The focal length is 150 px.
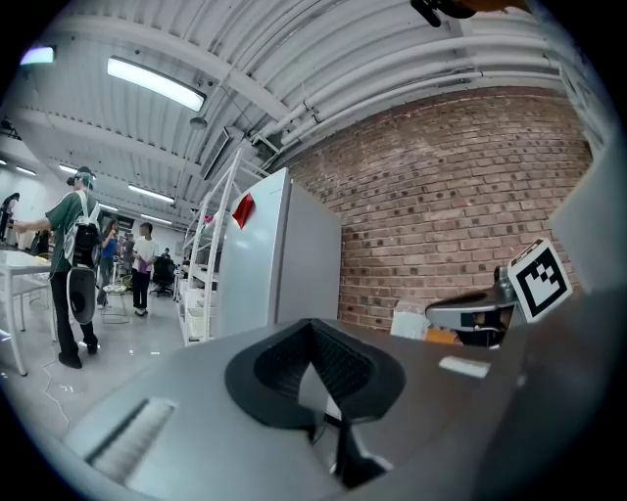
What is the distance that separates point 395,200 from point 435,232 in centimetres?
31.5

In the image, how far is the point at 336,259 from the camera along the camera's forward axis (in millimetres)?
882

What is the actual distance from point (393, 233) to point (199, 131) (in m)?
2.743

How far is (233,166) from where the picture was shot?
0.921 meters

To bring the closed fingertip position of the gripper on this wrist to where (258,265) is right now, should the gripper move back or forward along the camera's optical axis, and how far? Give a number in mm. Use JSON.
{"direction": "forward", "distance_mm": 415}

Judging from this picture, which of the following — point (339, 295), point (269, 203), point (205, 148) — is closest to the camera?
point (269, 203)

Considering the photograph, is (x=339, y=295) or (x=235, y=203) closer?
(x=235, y=203)

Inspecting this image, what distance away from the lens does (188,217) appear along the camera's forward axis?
409.2cm

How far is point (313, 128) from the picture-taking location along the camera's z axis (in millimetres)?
1229

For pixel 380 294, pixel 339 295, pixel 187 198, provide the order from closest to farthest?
pixel 380 294, pixel 339 295, pixel 187 198

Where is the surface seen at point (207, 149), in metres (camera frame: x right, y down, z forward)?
(-1.712, -1.645, 1.847)

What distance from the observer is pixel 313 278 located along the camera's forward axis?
2.244 ft

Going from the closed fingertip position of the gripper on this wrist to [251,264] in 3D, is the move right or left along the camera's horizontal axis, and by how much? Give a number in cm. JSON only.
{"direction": "left", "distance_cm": 24.6}

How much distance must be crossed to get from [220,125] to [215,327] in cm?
237.9

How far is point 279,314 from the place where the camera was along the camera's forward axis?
0.501 m

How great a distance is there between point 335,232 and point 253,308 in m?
0.624

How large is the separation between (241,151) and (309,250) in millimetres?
979

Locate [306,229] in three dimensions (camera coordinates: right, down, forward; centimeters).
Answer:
(-2.6, -8.9, 65.4)

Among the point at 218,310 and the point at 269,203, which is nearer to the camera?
the point at 269,203

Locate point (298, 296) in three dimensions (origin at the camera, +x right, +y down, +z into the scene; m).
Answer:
(-0.055, 0.191, 0.587)

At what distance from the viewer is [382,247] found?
84.4 centimetres

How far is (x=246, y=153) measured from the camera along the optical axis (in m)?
1.639

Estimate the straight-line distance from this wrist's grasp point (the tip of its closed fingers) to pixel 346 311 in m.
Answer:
0.891

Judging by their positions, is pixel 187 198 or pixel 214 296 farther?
pixel 187 198

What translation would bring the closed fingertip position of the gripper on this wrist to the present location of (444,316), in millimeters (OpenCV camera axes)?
(168, 36, 38)

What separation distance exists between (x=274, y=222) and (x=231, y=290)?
0.386 m

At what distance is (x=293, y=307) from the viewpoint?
56.1 centimetres
